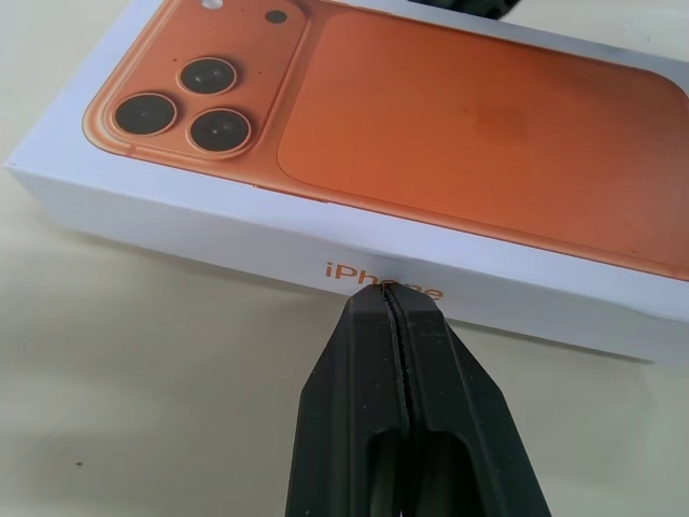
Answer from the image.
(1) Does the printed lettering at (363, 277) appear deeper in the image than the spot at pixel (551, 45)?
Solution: No
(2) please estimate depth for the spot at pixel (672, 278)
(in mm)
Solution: 91
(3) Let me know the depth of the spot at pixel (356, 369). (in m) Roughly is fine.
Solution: 0.06
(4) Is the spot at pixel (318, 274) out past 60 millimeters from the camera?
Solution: Yes
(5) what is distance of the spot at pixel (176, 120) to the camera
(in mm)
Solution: 100
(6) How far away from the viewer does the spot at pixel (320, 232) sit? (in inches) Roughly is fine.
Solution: 3
